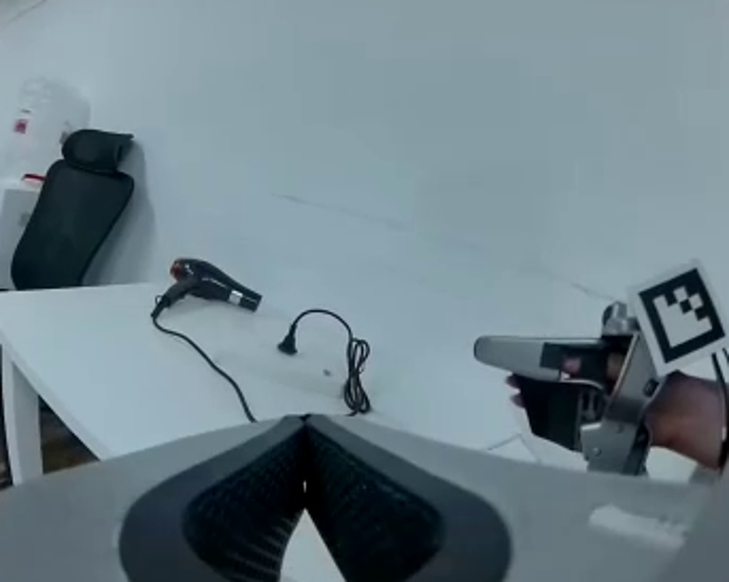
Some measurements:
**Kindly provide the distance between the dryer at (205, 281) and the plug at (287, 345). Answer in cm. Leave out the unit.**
31.7

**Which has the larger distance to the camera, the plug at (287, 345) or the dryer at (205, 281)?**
dryer

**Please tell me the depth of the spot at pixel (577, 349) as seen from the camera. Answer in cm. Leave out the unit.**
22.3

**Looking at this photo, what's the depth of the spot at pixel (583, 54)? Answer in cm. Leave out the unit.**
63.1

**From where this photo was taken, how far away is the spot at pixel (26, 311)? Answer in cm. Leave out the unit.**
34.1

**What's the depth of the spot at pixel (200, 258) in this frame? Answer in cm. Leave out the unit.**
88.2

